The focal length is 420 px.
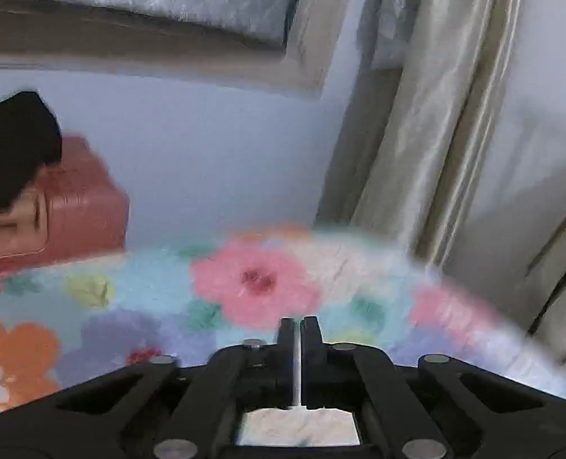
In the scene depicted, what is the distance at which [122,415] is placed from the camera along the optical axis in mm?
66

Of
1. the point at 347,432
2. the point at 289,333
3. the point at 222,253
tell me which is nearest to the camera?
the point at 289,333

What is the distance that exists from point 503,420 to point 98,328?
323mm

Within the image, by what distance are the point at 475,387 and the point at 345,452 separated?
0.127ft

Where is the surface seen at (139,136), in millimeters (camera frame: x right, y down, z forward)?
(-298, -192, 825)

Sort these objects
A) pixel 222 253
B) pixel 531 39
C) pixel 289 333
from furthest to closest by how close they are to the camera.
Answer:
1. pixel 531 39
2. pixel 222 253
3. pixel 289 333

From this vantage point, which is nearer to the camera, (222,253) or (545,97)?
(222,253)

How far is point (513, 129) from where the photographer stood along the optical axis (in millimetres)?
1003

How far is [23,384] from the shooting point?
0.251 m

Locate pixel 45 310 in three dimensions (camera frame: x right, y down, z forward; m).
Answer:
(-0.202, 0.068, 0.313)

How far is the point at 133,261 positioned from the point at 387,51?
752mm

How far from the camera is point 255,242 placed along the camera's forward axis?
18.36 inches

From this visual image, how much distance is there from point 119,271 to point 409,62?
0.757 metres

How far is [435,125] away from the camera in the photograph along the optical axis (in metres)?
0.932

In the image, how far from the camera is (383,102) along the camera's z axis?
0.933m

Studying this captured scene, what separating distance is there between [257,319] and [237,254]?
9.1 cm

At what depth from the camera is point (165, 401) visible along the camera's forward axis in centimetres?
8.1

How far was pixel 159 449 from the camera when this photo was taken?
0.057m

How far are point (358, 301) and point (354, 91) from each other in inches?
31.32

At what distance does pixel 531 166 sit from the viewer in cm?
90.7

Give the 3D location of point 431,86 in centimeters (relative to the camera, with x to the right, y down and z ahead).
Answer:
(33.3, -32.7, 87.6)

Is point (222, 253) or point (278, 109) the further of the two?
point (278, 109)

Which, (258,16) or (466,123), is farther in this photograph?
(466,123)
